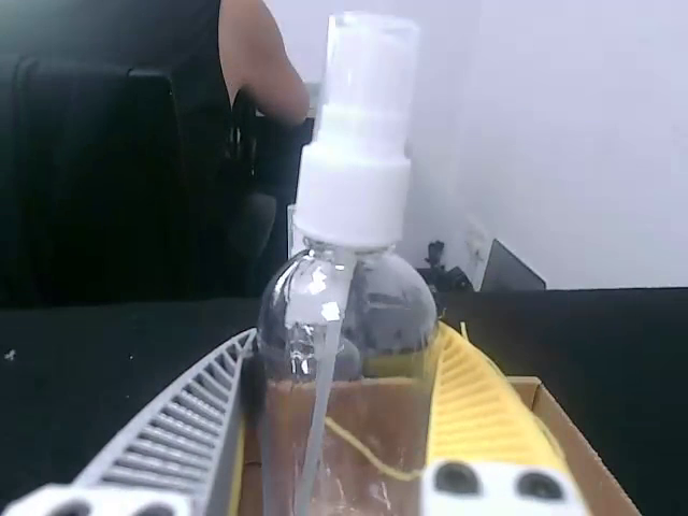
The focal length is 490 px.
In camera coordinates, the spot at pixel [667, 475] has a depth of 285 mm.
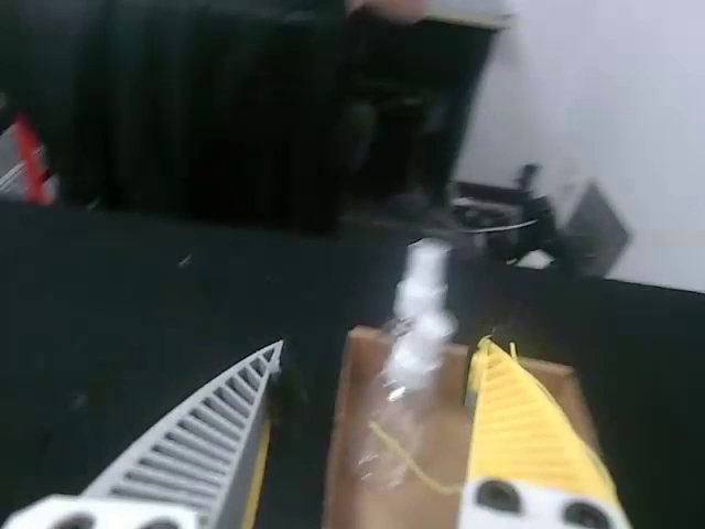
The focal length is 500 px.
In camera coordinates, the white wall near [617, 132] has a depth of 1207 mm.
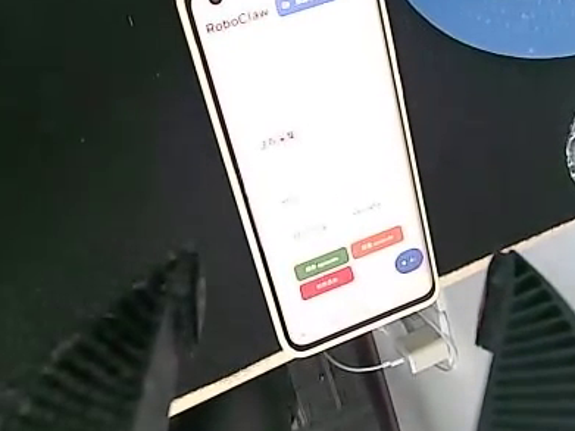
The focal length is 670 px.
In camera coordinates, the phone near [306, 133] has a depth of 262 mm.
